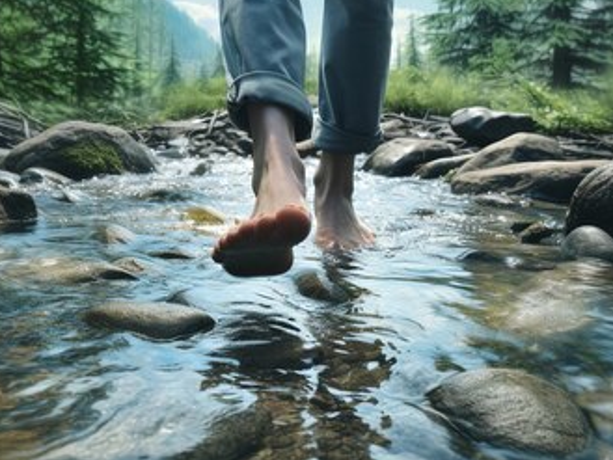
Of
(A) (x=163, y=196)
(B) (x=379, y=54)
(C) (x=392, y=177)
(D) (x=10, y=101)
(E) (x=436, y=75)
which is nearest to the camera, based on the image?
(B) (x=379, y=54)

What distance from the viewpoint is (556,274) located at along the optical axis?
2407mm

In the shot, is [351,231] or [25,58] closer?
[351,231]

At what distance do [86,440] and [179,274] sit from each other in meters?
1.18

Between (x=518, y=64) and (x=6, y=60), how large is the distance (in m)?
14.1

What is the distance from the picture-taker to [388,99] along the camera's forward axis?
14.0 meters

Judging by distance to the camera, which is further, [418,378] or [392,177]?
[392,177]

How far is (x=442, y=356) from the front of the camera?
1.49m

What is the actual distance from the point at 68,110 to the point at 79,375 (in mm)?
8098

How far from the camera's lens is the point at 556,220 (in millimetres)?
3851

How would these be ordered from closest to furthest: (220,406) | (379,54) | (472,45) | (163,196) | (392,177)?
(220,406), (379,54), (163,196), (392,177), (472,45)

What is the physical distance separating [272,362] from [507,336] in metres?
0.58

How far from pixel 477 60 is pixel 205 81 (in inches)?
302

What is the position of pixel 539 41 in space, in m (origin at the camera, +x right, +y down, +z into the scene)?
(5.98, -4.83, 18.37)

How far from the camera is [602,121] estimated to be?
882cm

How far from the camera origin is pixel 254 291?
1982 millimetres

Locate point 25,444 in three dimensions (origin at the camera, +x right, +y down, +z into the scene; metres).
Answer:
(-0.42, 0.32, 1.04)

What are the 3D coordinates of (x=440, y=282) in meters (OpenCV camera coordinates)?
(0.42, 0.16, 2.21)

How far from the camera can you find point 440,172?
646 cm

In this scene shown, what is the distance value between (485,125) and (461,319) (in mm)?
6709

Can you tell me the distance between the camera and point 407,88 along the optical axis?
46.1ft

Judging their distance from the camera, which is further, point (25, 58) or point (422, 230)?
point (25, 58)

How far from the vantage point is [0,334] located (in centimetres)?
151
